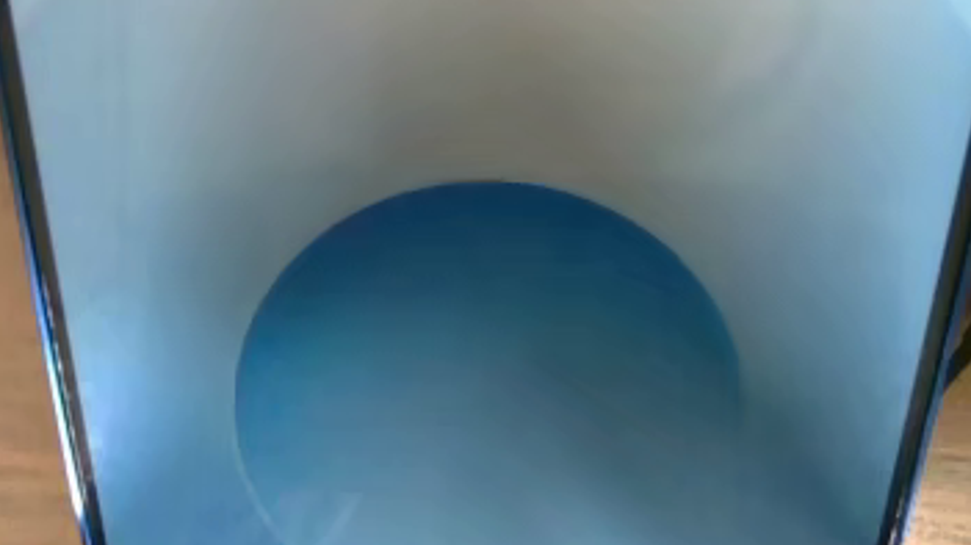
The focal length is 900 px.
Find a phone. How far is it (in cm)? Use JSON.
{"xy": [504, 109], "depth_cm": 6.6}
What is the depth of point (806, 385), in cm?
7.5
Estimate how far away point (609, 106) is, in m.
0.066
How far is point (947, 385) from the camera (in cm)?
23.2
